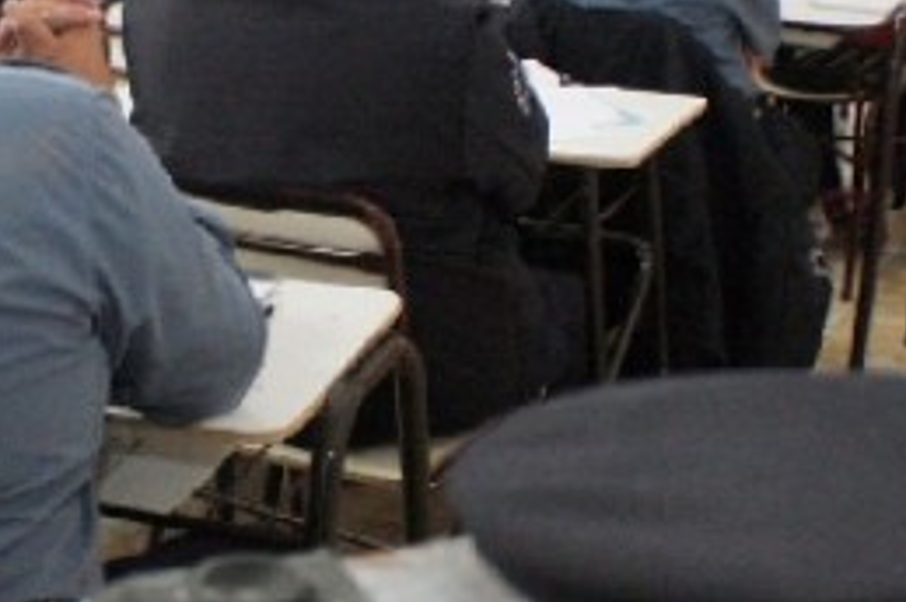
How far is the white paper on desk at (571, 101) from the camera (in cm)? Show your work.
Opposite edges: (521, 63), (634, 121)
Actual span ≈ 18.6 cm
Span in the image = √((634 - 521)² + (121 - 63)²) = 127 px
Focal length ≈ 2120 px
Depth = focal length · actual span / span in the image = 2120 · 18.6 / 127 = 310.5 cm
